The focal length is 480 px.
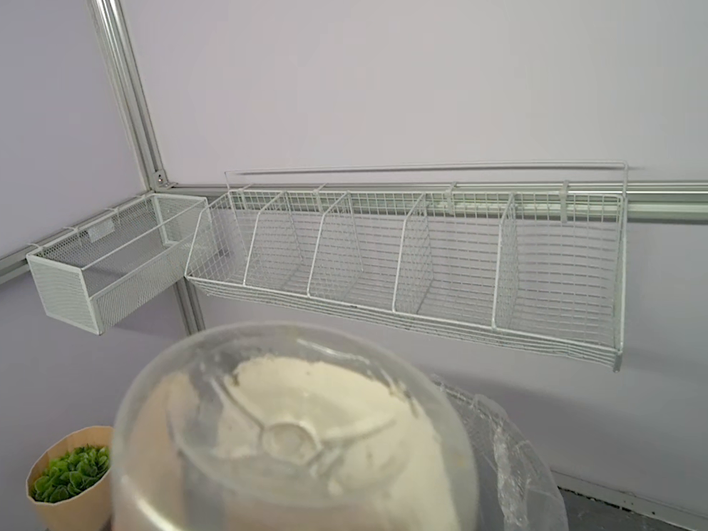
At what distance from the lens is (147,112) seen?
830 mm

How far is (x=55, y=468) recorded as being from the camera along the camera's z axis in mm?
651

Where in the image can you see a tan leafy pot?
[68, 508]

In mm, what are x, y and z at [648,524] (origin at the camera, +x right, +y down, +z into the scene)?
(350, 293, 676)

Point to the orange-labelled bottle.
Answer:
(294,467)

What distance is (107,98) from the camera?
792 millimetres

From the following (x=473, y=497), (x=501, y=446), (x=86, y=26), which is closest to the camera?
(x=473, y=497)

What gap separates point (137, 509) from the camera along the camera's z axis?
68 millimetres

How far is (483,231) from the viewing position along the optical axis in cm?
66.2

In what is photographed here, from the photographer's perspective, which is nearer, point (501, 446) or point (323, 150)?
point (501, 446)

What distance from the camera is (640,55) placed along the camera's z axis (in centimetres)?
50.3

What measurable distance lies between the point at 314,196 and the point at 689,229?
44.4 centimetres

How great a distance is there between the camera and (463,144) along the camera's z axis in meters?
0.613

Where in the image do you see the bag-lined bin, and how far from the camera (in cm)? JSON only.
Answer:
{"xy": [532, 520], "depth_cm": 37.8}

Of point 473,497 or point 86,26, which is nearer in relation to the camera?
point 473,497

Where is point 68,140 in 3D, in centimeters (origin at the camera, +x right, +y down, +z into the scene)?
(-48.5, -19.8, 73.5)

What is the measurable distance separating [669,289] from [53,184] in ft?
2.836

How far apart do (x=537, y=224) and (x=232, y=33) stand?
492 millimetres

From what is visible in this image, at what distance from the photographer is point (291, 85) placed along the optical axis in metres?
0.678

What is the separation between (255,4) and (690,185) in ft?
1.818
